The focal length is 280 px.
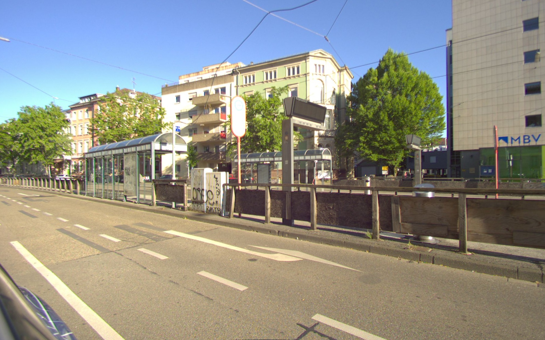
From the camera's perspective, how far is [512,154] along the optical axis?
28274mm

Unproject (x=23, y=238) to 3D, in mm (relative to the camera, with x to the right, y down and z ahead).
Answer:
(-5737, 1581, 6654)

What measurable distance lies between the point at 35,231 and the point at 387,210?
8.72 meters

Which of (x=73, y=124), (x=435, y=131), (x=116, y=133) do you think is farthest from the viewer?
(x=73, y=124)

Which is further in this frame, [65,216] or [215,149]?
[215,149]

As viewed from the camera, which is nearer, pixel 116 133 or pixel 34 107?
pixel 116 133

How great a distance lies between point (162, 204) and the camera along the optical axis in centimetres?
1217

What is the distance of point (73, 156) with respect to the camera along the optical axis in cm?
6027

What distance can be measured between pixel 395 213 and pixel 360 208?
2.21 feet

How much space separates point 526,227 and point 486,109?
35274 millimetres

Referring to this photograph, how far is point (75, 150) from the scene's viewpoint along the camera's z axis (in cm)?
5642

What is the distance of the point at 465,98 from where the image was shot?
3305 cm

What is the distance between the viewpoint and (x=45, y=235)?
6.85 metres

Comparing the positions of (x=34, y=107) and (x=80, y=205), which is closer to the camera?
(x=80, y=205)

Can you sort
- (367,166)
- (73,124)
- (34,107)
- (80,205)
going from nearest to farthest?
1. (80,205)
2. (367,166)
3. (34,107)
4. (73,124)

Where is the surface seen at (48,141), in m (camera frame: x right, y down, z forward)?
(-42.35, -5.21, 54.66)

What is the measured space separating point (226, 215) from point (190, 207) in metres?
3.06

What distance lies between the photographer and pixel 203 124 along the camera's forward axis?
42.9 m

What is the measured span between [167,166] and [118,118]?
10.3 meters

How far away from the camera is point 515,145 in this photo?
26682mm

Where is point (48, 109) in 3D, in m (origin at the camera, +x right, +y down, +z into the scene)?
(-43.34, -11.49, 55.99)

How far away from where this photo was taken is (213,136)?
4069cm

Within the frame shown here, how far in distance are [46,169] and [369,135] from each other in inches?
2388
